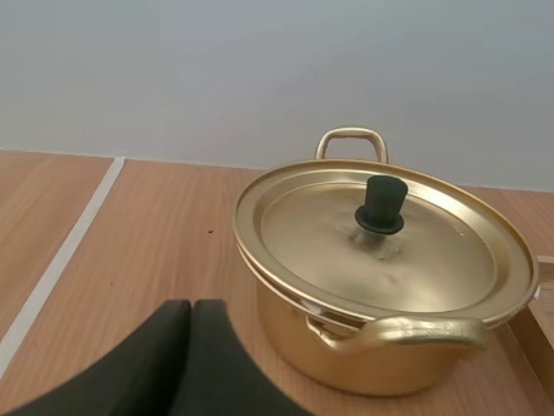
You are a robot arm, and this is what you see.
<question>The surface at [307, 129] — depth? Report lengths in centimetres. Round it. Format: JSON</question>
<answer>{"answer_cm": 48}</answer>
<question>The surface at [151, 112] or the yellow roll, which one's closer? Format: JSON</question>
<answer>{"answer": null}</answer>
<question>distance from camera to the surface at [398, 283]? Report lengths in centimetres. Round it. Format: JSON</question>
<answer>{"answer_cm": 25}</answer>
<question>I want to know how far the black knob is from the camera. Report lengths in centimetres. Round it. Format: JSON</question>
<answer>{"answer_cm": 28}</answer>
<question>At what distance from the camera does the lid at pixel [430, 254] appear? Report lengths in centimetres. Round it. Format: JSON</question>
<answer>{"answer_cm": 27}</answer>
